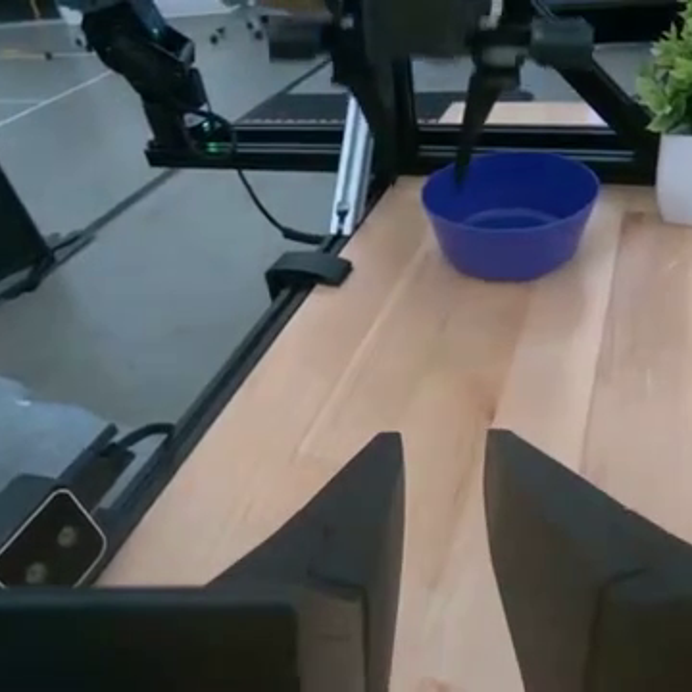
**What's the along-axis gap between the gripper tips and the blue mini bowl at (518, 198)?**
About 376 mm

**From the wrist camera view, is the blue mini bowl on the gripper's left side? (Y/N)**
N

